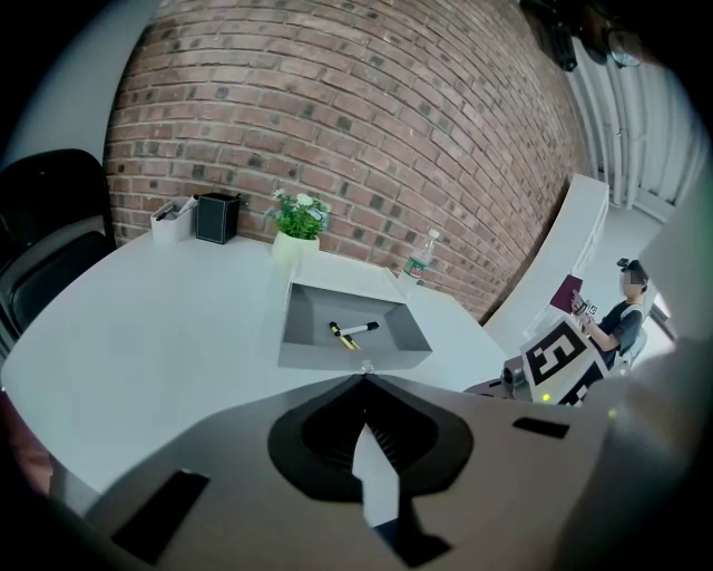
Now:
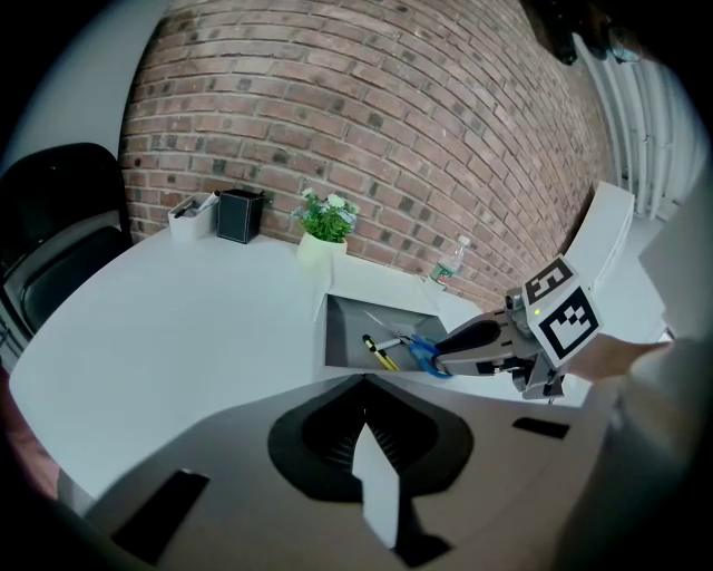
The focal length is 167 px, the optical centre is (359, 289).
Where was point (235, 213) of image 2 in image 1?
[213, 215]
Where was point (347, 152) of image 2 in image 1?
[317, 154]
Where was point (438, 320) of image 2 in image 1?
[406, 308]
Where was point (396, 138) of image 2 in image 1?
[364, 139]
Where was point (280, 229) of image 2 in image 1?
[256, 229]
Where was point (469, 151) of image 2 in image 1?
[437, 148]
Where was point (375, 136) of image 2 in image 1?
[344, 138]
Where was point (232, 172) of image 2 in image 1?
[210, 176]
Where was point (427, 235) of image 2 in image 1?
[399, 231]
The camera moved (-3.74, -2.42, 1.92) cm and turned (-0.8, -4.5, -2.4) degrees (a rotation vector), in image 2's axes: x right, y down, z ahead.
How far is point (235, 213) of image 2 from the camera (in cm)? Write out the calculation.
Same point in image 1: (213, 215)
Lens distortion: too large to triangulate
Depth ≈ 32.9 cm
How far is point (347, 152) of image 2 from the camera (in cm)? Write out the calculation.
Same point in image 1: (317, 154)
Lens distortion: too large to triangulate
Depth ≈ 37.0 cm
